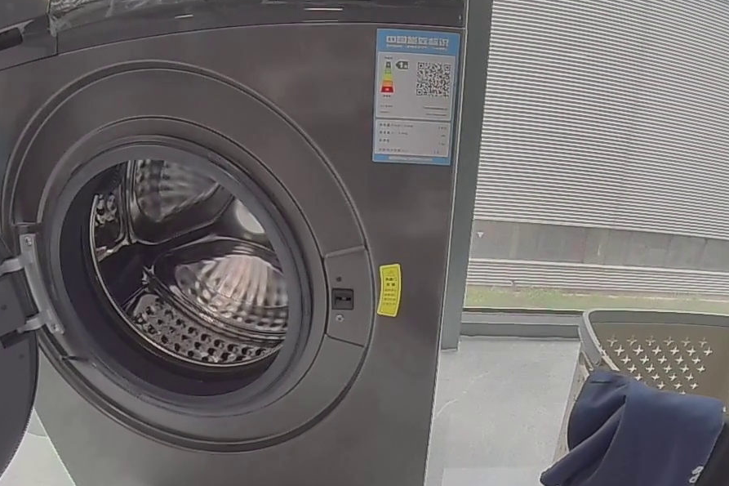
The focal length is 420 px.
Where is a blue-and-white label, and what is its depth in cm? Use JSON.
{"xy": [416, 62], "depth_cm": 31.3}
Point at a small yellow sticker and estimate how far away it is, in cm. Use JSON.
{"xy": [389, 297], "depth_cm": 41.0}
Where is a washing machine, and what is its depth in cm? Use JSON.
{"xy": [204, 105], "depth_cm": 33.4}
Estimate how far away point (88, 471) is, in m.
0.563
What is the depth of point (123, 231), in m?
0.685
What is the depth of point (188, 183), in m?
0.644
